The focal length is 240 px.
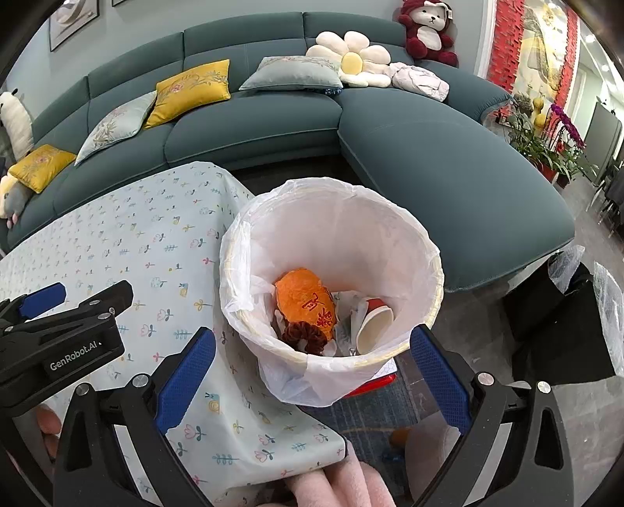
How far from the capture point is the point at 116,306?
4.20 inches

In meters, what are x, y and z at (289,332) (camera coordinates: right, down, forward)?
(-0.036, 0.106, 0.353)

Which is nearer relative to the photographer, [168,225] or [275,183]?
[168,225]

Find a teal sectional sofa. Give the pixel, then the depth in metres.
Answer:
[429,164], 0.495 metres

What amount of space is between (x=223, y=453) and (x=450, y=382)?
20.1 cm

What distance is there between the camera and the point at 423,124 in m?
0.624

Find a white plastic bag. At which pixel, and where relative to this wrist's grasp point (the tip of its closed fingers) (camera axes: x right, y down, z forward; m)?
[296,382], offset (-0.019, 0.095, 0.112)

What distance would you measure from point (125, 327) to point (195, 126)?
804 mm

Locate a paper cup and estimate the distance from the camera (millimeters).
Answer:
(373, 324), 347 millimeters

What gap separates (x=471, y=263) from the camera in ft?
1.291

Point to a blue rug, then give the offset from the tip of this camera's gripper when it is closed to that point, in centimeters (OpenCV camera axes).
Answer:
(371, 413), offset (14.8, 35.8, 40.1)

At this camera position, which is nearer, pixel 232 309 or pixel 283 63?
pixel 232 309

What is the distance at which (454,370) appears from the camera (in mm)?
71

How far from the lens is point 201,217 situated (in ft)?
1.085

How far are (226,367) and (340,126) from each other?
2.839 feet

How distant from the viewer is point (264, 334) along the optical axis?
0.655 feet

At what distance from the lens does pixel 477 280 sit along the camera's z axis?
0.408 metres

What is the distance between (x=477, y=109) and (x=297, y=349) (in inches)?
53.79

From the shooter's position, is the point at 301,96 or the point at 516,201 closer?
the point at 516,201

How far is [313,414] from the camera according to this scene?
0.533 meters

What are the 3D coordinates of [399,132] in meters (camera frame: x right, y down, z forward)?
(0.249, -0.376, 0.597)

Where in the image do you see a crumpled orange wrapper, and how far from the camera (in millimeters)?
(306, 302), 394 millimeters
